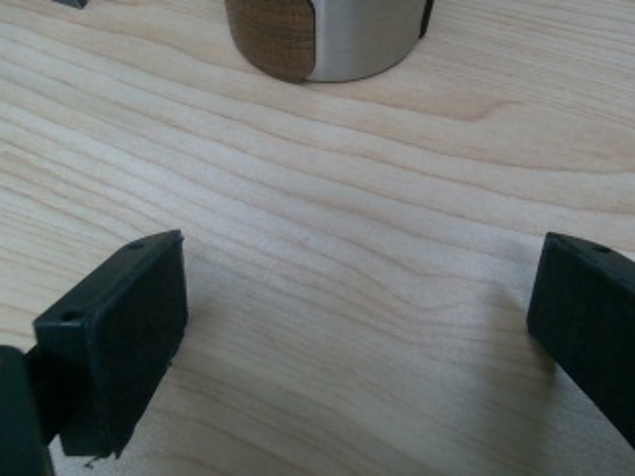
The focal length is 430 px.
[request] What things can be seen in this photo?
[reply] Gripper fingers, a metal-and-wood cylindrical object, a tabletop
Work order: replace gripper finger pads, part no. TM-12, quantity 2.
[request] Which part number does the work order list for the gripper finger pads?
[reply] TM-12
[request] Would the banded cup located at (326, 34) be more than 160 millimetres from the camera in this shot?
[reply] no
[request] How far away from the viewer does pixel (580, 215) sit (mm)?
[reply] 116 millimetres
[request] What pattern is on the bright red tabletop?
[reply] The tabletop is pale, with wood grain
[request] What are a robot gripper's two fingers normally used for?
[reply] Grasping and holding objects
